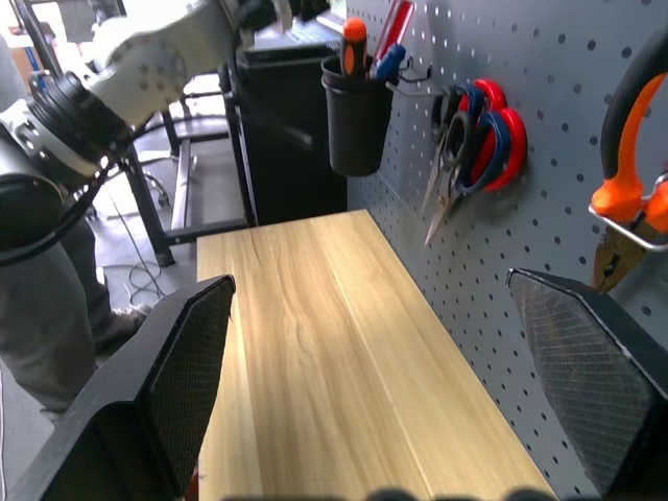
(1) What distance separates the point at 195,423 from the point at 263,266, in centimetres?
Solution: About 51.8 centimetres, straight-line.
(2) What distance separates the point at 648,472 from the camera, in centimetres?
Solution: The depth is 6.4 centimetres.
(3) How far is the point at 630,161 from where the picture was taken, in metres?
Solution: Depth: 0.187 metres.
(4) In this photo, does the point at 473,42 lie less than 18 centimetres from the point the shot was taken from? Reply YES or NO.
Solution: NO.
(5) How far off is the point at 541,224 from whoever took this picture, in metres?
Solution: That's 0.290 metres.
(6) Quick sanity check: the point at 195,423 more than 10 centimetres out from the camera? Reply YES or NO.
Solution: NO.
